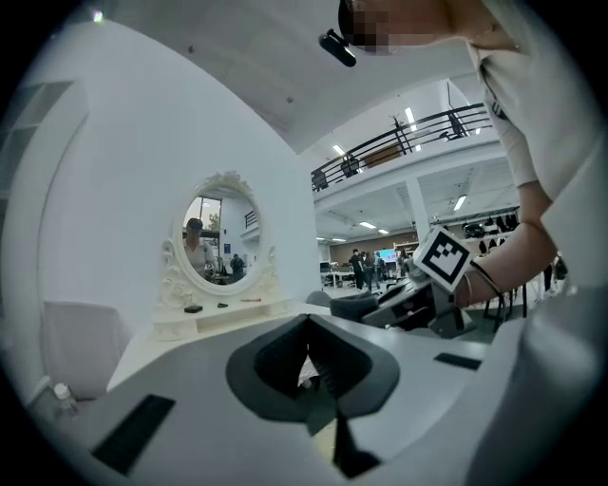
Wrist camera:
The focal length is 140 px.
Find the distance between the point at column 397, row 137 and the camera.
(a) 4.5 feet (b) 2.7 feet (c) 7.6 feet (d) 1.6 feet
(c) 7.6 feet

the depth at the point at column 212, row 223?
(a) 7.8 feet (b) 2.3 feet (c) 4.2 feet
(b) 2.3 feet

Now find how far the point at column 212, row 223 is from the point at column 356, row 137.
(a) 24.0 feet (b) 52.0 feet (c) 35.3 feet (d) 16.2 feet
(d) 16.2 feet

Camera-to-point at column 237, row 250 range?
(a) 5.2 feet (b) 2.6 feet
(b) 2.6 feet

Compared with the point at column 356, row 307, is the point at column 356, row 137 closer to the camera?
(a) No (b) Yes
(a) No

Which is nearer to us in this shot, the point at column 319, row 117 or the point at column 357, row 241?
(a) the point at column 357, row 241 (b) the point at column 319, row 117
(b) the point at column 319, row 117

